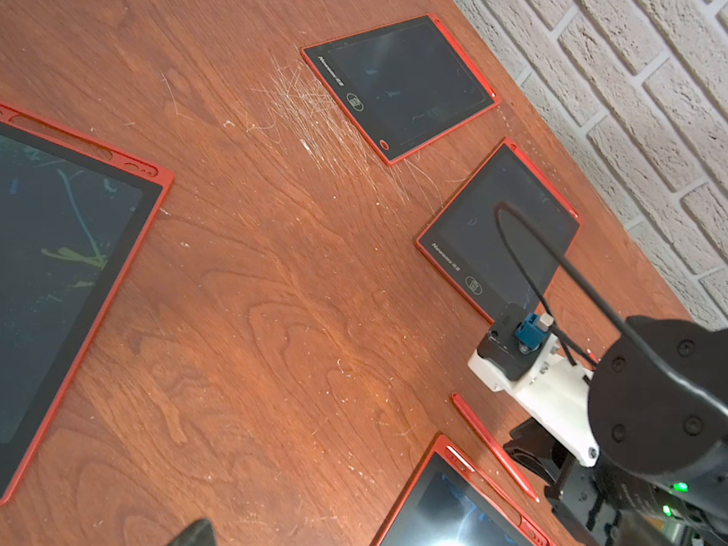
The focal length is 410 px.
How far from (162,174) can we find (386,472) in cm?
27.3

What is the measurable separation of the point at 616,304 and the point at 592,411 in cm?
37.5

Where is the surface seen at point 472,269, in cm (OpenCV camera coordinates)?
(11.2, -0.3, 40.2)

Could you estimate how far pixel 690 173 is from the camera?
469mm

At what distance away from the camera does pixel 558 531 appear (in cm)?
32.7

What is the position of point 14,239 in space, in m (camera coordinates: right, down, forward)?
(-0.217, -0.019, 0.292)

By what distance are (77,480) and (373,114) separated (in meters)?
0.37

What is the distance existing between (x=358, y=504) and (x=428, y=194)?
280mm

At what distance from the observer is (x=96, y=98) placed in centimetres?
35.1

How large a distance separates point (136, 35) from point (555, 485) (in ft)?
1.50

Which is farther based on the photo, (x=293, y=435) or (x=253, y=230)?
(x=253, y=230)

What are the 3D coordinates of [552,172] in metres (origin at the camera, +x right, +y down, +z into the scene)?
(0.249, -0.124, 0.512)

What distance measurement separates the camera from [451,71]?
51.6cm

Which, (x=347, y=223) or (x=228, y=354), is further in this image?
(x=347, y=223)

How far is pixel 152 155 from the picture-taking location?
34.6 centimetres

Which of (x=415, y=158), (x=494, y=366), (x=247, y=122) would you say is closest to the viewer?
(x=494, y=366)

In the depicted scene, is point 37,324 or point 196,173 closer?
point 37,324

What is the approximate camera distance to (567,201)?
49.9 cm

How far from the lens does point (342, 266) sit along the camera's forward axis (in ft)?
1.18

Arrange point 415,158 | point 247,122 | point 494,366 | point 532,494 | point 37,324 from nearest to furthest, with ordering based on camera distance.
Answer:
point 494,366, point 37,324, point 532,494, point 247,122, point 415,158

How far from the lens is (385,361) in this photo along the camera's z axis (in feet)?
1.11

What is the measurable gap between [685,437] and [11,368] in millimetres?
341

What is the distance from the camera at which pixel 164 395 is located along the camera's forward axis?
28.2 cm
